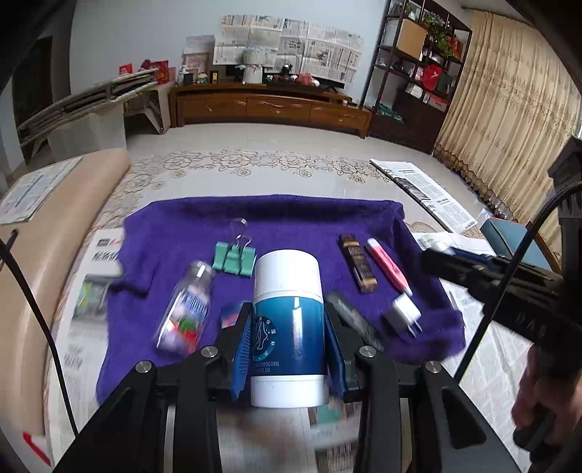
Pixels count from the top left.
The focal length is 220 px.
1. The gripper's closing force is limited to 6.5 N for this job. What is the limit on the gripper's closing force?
6.5 N
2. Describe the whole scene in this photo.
A table in a room is covered with a patterned cloth and a purple cloth, with several small items laid out on top. Black gripper parts reach in from the bottom, and another black robotic device is on the right. Behind the table are a wooden cabinet, a dark shelf and a beige curtain.
3. Depth to the purple towel at (x=291, y=218), please. Give it in cm.
28.3 cm
4. Could you estimate how far the white plug at (x=403, y=313) is from the camera, in cm?
19.3 cm
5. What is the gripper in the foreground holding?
A white and blue cylindrical container
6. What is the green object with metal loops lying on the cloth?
It is a green binder clip.
